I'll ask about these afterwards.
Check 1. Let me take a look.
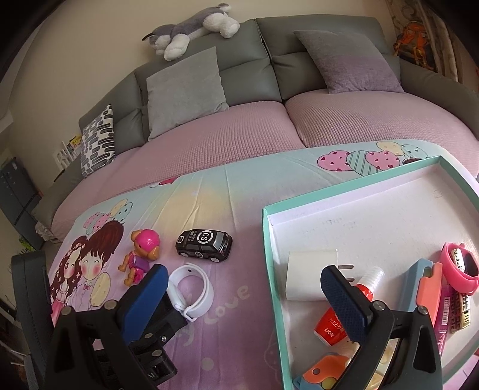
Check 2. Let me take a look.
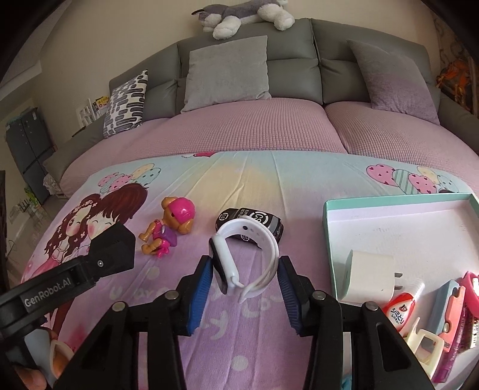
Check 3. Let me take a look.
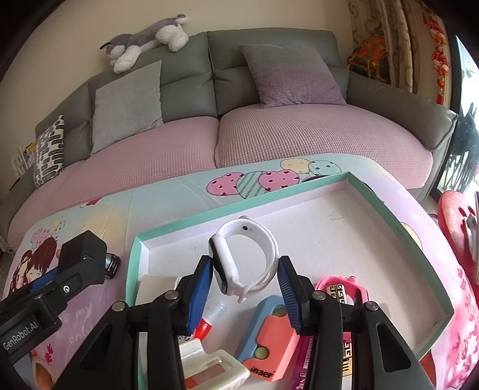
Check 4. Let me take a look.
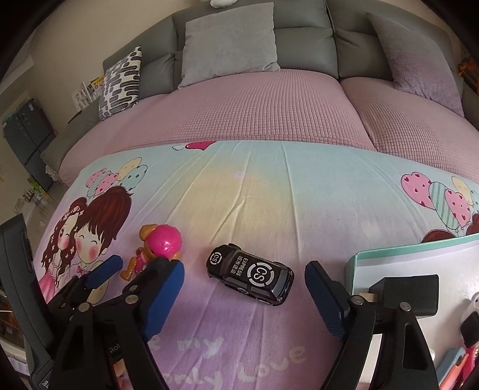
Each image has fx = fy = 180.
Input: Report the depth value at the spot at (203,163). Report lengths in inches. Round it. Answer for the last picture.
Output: About 10 inches
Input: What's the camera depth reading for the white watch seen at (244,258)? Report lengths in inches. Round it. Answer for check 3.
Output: About 7 inches
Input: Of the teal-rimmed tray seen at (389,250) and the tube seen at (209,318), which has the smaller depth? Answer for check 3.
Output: The tube
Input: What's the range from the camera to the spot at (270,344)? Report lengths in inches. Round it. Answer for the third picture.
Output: About 4 inches
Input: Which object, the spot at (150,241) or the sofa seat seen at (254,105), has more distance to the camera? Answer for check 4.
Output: The sofa seat seen at (254,105)
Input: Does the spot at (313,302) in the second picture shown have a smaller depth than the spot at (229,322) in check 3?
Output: Yes
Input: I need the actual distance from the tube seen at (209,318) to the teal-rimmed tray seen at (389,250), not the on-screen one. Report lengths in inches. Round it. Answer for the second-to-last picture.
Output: About 8 inches
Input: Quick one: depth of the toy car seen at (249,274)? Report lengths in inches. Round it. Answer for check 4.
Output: About 5 inches
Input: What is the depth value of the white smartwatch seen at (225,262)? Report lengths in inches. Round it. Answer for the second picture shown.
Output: About 4 inches
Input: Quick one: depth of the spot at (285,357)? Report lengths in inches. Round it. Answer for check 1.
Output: About 4 inches
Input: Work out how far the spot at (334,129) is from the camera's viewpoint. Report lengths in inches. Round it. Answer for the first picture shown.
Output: About 14 inches
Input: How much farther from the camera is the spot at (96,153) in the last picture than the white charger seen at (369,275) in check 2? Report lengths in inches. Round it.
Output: 16 inches
